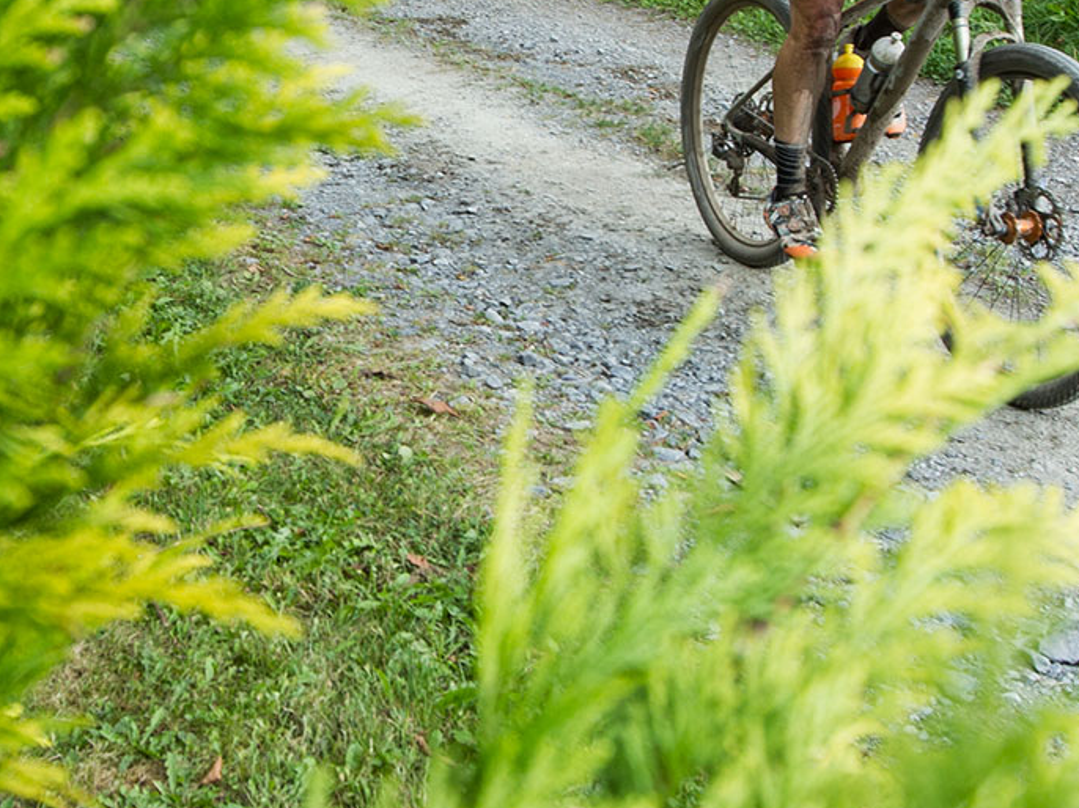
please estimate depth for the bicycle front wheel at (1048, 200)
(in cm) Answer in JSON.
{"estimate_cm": 348.8}
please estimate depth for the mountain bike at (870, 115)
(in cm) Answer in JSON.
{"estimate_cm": 378.5}
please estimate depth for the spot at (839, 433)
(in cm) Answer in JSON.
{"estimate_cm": 127.7}
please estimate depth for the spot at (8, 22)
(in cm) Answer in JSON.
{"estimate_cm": 121.1}
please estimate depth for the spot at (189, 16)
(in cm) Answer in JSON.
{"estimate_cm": 131.6}
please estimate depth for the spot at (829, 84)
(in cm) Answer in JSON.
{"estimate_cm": 378.0}
